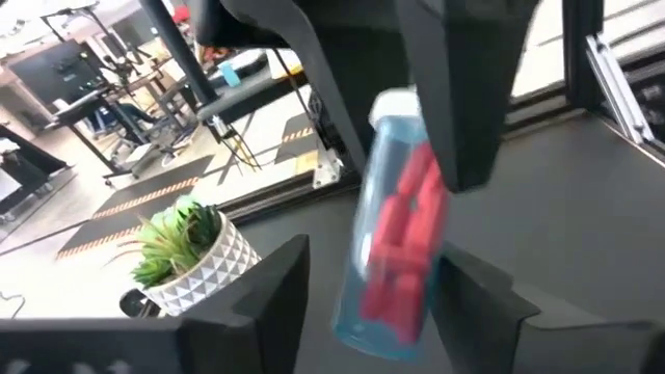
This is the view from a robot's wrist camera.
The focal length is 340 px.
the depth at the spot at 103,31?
404.1 cm
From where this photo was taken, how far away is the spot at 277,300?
6.9 cm
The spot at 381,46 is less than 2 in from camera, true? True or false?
false
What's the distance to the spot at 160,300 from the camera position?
38.6 cm
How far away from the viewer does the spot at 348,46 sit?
9.8 cm
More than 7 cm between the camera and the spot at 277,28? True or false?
true
